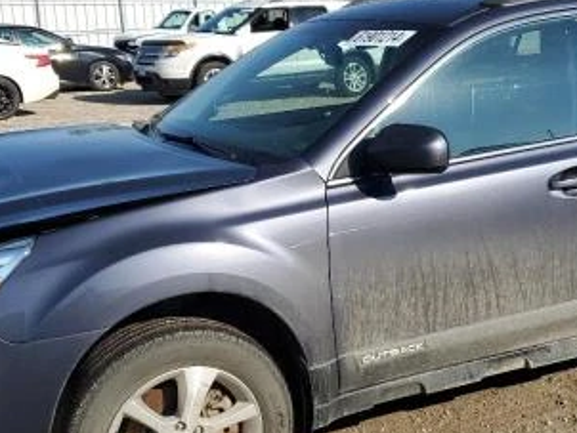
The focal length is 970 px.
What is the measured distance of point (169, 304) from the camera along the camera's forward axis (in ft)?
10.3

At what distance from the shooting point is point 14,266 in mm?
2950

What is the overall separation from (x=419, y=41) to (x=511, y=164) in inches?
23.0

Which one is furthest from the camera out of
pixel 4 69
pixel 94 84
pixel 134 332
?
pixel 94 84

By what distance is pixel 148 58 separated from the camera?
60.8ft

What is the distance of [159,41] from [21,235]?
1580 centimetres

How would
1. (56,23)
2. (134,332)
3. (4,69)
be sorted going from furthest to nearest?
(56,23) > (4,69) > (134,332)

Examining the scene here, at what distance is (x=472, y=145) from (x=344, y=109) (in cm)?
50

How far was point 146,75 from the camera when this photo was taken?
61.0 feet

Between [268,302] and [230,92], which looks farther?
[230,92]

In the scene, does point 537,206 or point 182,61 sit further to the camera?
point 182,61

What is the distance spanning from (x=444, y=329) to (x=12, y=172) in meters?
1.67

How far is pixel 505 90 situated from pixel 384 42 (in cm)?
51

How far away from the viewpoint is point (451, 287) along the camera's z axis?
3.49 meters

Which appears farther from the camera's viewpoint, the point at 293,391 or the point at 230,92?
the point at 230,92

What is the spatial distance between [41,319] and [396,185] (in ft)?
4.18

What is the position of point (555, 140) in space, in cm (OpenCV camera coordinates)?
(104, -30, 371)

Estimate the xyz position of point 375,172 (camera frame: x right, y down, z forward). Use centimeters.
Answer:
(30, -15, 336)

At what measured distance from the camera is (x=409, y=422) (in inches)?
159

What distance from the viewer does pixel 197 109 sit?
4342 millimetres

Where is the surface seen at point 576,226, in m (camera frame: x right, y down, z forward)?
(1.11, 0.04, 3.68)

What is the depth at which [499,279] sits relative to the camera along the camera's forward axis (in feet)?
11.7

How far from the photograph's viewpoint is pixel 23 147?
13.3 feet
